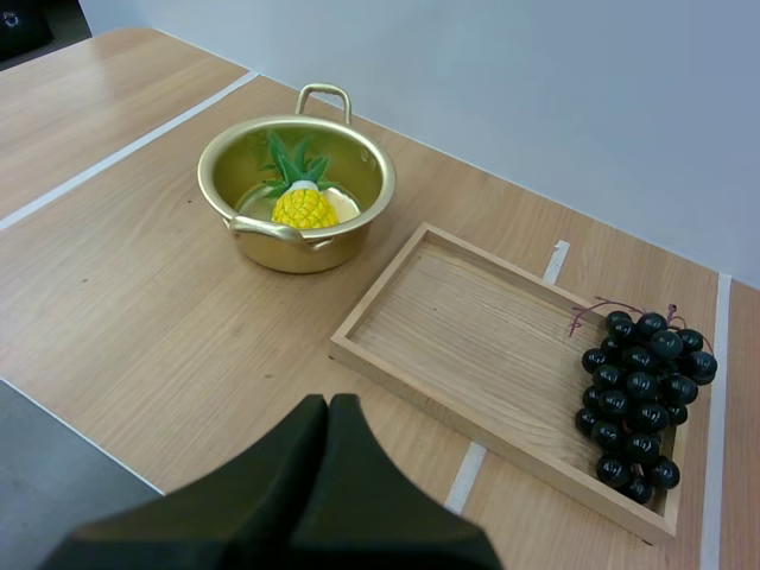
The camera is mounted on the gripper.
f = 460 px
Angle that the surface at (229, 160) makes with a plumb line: 6 degrees
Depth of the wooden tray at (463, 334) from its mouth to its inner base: 0.016 m
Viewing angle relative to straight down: 39 degrees
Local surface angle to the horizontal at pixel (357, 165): 82 degrees
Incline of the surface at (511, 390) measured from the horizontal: 0 degrees
